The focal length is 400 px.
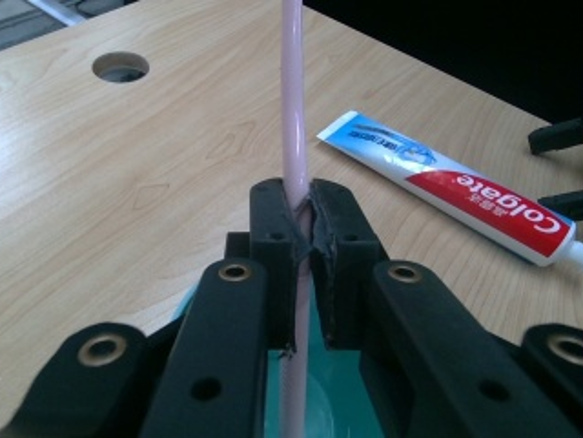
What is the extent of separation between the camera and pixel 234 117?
333 millimetres

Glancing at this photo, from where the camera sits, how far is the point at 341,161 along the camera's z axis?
0.325m

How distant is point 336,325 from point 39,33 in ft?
5.485

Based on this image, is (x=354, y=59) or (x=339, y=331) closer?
(x=339, y=331)

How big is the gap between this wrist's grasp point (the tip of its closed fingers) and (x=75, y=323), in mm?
162

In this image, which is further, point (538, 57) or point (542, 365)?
point (538, 57)

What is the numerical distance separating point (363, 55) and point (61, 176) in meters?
0.330

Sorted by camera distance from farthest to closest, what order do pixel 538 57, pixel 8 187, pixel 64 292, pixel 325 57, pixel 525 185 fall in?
1. pixel 538 57
2. pixel 325 57
3. pixel 525 185
4. pixel 8 187
5. pixel 64 292

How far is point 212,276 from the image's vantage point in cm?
7.5

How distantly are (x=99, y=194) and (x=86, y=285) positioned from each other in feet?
0.225

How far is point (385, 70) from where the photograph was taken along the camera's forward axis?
426 millimetres

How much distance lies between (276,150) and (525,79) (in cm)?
39.7

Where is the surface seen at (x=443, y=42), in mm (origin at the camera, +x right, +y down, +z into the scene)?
(202, -234, 535)

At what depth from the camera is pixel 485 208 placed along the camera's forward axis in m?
0.284

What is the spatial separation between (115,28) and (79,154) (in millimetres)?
178

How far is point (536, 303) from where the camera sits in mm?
274

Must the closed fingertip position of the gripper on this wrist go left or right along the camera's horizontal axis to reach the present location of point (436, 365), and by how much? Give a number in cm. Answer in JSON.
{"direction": "right", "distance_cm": 1.6}

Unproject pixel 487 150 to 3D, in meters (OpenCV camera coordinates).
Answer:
(0.180, -0.063, 0.373)

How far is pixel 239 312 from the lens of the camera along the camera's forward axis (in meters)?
0.066

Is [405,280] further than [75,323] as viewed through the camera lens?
No

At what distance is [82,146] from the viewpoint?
28.1 cm

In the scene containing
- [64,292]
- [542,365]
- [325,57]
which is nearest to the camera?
[542,365]

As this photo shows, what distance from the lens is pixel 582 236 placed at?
1.063 ft

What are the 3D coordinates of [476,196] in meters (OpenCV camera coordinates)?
(0.130, -0.016, 0.285)

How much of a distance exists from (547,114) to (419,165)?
35.1 centimetres

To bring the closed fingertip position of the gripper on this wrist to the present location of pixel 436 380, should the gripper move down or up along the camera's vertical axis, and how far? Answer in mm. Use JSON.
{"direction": "down", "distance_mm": 20}

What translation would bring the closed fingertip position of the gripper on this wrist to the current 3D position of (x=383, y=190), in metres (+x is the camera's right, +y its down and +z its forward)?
(0.067, -0.024, 0.201)
